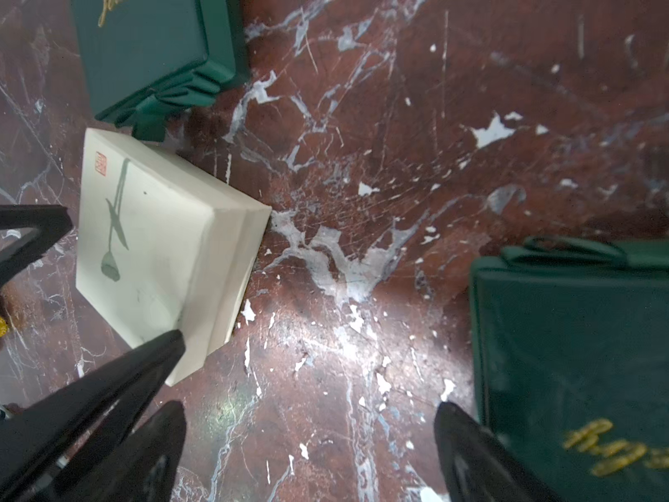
Camera-to-spot at pixel [448, 83] range in centimetres? Leave out the unit.
11.4
Give me the depth of the spot at pixel [274, 215]. Report lengths in centimetres. Leave out the unit.
14.9
What's the distance from my viewpoint to the spot at pixel [315, 107] in centimetres? Leave out the unit.
13.3
How much farther than the spot at pixel [210, 30] is the spot at pixel [355, 359] from the camera in centimetres? Leave out the unit.
3.1
What's the camera's distance to the spot at pixel [440, 230] in centimetres? Leave out the unit.
12.2
need distance the spot at pixel [355, 359] to the spot at pixel [448, 83]
Report lengths in centimetres. Leave out the unit.
12.0
Estimate the true distance between the spot at pixel [440, 230] and the spot at pixel [210, 30]. Report lengths in centimetres. Leave out the unit.
12.3
What's the depth of the spot at pixel [240, 84] in this frame in centimetres? Leave out the unit.
14.1
